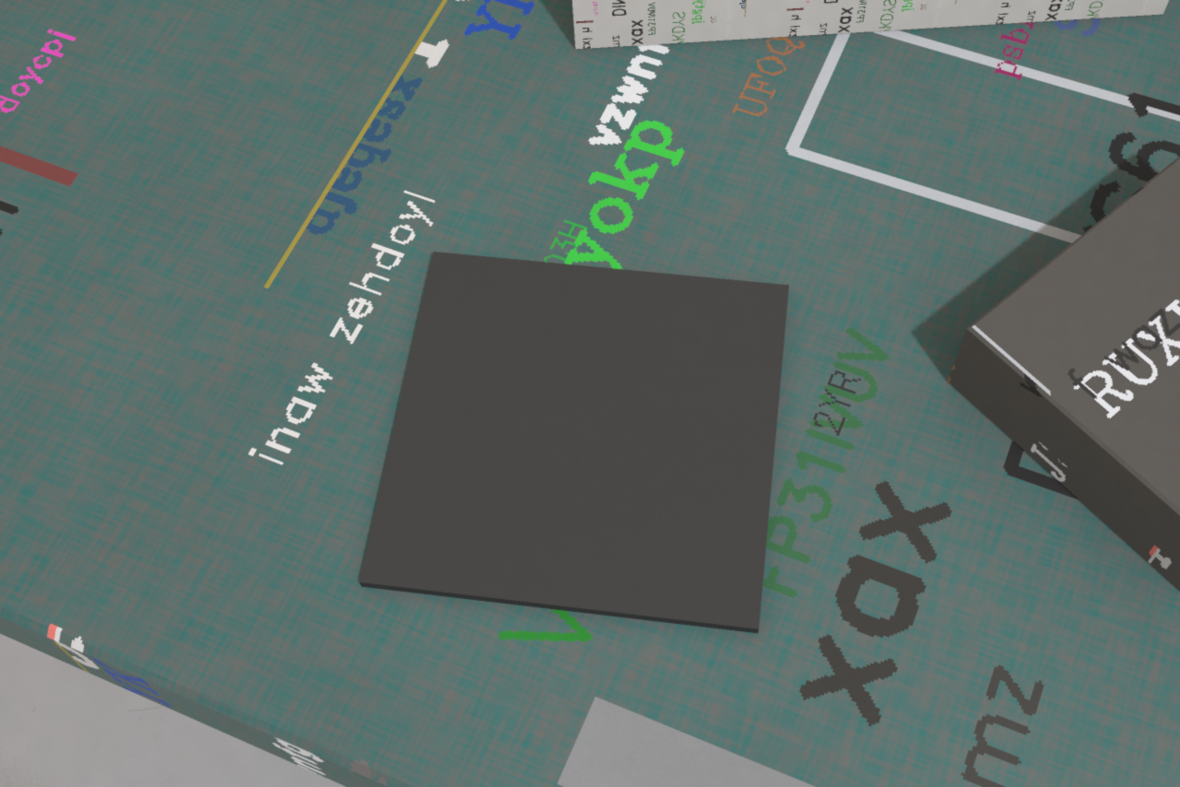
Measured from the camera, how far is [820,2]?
0.420 m

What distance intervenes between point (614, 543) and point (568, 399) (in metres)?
0.041

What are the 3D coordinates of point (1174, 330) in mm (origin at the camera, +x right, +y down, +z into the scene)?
(138, -15, 350)

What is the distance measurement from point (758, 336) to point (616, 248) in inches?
1.87

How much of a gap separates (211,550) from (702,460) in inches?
4.82

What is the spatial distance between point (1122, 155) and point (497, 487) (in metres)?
0.196

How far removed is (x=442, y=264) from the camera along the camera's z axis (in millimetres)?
396

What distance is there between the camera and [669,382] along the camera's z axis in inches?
14.82

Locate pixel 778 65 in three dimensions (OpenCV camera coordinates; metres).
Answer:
(0.054, -0.095, 0.428)

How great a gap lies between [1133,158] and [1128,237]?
55 mm

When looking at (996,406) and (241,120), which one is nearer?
(996,406)

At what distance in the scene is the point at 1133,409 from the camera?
341 mm

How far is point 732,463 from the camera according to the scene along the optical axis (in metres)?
0.365

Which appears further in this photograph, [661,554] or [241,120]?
[241,120]

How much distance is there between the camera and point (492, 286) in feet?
1.288

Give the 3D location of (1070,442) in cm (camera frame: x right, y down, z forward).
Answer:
(11.2, 1.2, 34.7)

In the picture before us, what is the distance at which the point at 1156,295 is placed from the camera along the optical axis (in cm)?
35.5

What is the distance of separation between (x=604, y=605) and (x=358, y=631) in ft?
0.193

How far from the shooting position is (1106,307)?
354 millimetres

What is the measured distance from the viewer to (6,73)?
438mm
